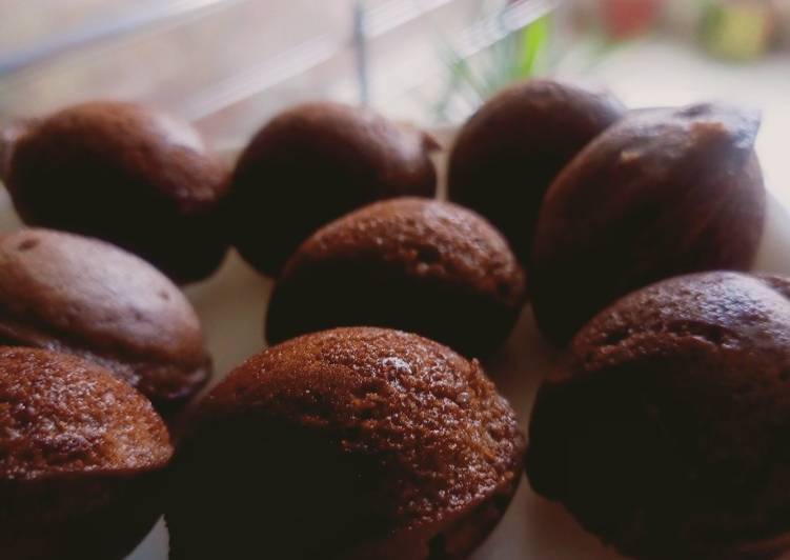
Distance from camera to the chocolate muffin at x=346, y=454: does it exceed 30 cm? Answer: no
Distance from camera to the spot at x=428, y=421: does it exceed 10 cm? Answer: yes
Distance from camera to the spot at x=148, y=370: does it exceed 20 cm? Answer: yes
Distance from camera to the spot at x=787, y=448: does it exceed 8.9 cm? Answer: yes
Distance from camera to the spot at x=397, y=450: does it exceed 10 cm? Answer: yes
